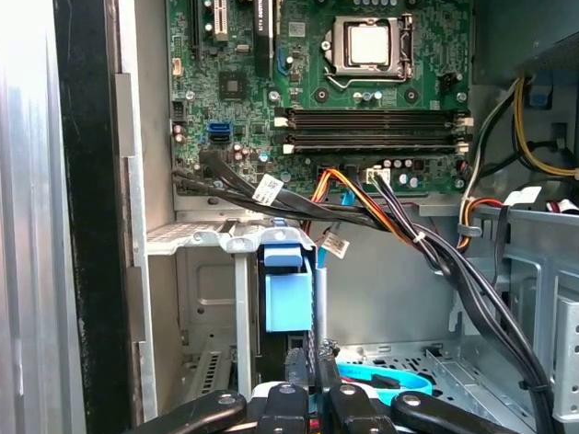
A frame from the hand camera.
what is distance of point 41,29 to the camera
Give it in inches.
12in.
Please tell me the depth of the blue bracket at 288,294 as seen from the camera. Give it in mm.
164mm.
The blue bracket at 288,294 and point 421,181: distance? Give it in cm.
20cm.
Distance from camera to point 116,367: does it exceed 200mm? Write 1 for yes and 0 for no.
0
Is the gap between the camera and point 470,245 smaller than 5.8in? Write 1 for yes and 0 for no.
0
